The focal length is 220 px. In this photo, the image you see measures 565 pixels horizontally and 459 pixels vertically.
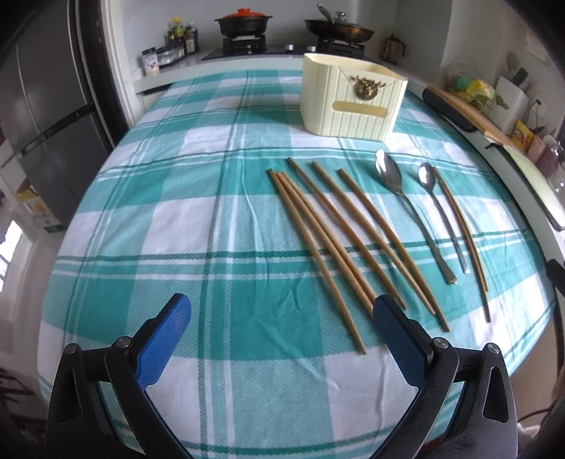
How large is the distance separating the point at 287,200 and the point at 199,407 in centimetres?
22.1

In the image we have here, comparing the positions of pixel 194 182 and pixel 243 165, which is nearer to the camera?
pixel 194 182

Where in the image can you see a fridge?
(46, 116)

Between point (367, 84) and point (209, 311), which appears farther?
point (367, 84)

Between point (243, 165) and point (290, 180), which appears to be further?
point (243, 165)

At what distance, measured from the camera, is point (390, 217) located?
9.31 inches

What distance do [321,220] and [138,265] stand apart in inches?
7.86

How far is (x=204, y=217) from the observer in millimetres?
228

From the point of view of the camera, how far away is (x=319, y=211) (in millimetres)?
238

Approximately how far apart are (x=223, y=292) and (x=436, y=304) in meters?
0.21

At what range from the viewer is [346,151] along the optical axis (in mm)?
308

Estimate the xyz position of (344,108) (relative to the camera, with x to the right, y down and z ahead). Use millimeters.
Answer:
(99, -196, 290)

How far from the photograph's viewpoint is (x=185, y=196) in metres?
0.25

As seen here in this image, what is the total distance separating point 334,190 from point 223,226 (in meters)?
0.14

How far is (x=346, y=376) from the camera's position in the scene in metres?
0.14

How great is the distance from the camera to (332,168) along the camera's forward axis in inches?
11.10

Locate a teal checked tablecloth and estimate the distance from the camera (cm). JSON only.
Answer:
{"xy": [176, 219], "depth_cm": 22.6}

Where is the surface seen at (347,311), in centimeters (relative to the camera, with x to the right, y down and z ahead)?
(5.6, 6.6, 17.0)

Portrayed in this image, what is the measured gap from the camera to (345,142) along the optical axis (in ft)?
1.07

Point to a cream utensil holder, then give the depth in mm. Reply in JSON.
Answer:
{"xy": [351, 96], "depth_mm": 270}
